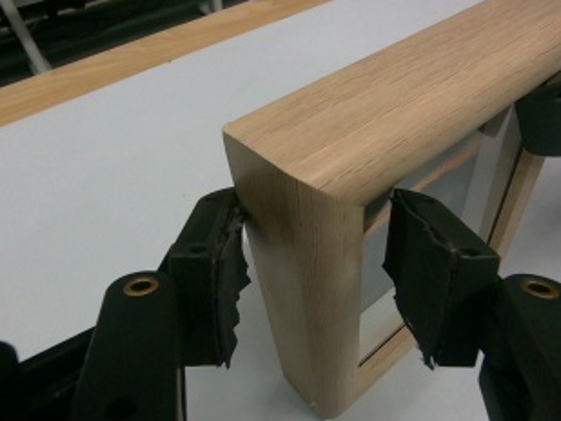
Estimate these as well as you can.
the surface at x=209, y=283 range from camera (centimeters): 7
the surface at x=106, y=391 distance from lens (centimeters): 5
the surface at x=24, y=240-to-surface at x=4, y=156 depth gap (centimeters): 4
the surface at x=440, y=46 distance from viewpoint (centimeters): 10
3D dist the surface at x=322, y=202 to the surface at x=440, y=46 (centimeters): 6
distance camera to the surface at x=322, y=202 (centimeters): 8
est. distance the surface at x=169, y=100 to the surface at x=209, y=283 (centimeters): 25
the surface at x=169, y=100 camera distance (centimeters): 29
